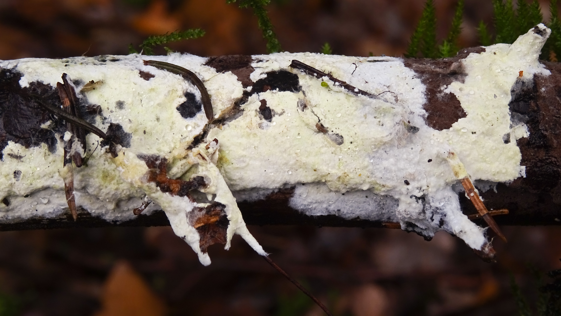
**How big is the thin bare twig @ column 332, row 78 along its longest side? A rough figure will do.**
It comes to about 0.02 metres.

**Can you see whether the green moss sprig @ column 165, row 40 or the thin bare twig @ column 332, row 78 is farther from the camera?**
The green moss sprig is further.

**How far into the scene is the small twig @ column 469, row 217, counting from the camera? A rough figure will do.**
Approximately 0.10 metres.

